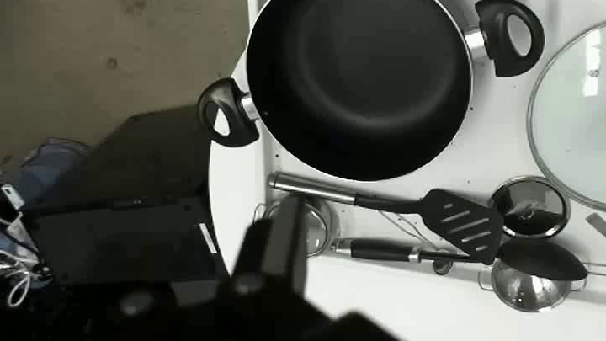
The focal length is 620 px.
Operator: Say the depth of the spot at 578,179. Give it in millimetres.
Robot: 744
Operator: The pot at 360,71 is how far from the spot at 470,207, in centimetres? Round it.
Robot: 23
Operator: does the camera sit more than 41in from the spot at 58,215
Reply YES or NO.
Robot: YES.
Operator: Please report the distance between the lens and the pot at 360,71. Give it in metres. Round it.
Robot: 0.76
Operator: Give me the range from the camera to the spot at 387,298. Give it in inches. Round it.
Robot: 37
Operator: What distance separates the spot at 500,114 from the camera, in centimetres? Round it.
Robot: 74
